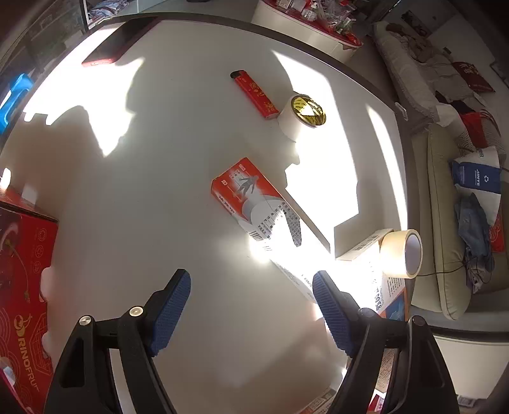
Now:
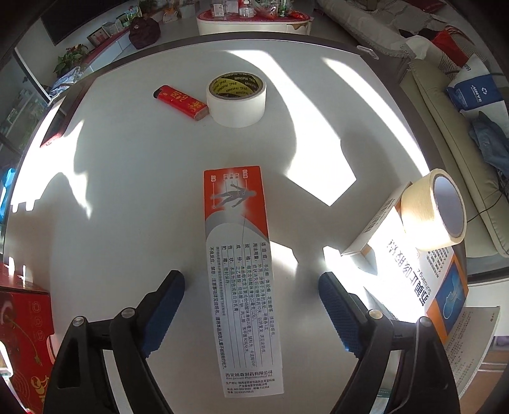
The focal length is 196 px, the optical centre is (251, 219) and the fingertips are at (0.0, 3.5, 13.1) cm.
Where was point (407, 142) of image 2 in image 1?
[400, 200]
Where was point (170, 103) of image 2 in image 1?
[247, 92]
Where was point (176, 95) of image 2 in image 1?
[254, 87]
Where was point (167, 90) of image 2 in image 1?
[246, 78]
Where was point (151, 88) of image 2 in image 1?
[225, 64]
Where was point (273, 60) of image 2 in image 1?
[331, 91]
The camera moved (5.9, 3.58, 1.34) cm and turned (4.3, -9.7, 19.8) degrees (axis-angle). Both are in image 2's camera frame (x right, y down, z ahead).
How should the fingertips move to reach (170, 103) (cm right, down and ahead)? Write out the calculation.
In image 1: (247, 92)
Lens distortion: too large to triangulate
Depth ≈ 15.7 cm
Right of the camera ≈ -8.1 cm
Down from the camera ≈ -11.6 cm
Offset = (right, down, depth) - fingertips = (-8.1, -11.6, 15.7) - (0.0, 3.5, 13.1) = (-8.1, -15.1, 2.6) cm
Would closing now pinch that exact spot? no
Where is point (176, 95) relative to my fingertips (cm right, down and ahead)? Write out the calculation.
In image 1: (254, 87)
Lens distortion: too large to triangulate
Depth ≈ 15.7 cm
Right of the camera ≈ -7.6 cm
Down from the camera ≈ -12.5 cm
Offset = (right, down, depth) - fingertips = (-7.6, -12.5, 15.7) - (0.0, 3.5, 13.1) = (-7.6, -16.0, 2.6) cm
Would closing now pinch that exact spot? no
